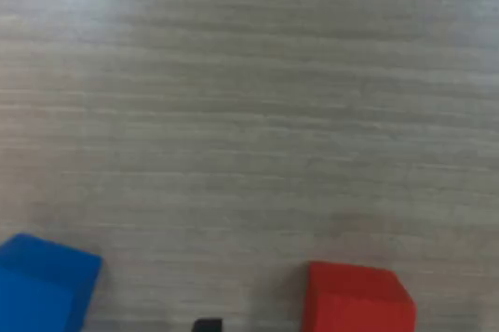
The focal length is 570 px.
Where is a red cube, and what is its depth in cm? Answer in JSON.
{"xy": [358, 309], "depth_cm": 14.4}
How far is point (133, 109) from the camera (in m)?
0.17
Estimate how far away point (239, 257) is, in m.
0.17
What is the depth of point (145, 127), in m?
0.17
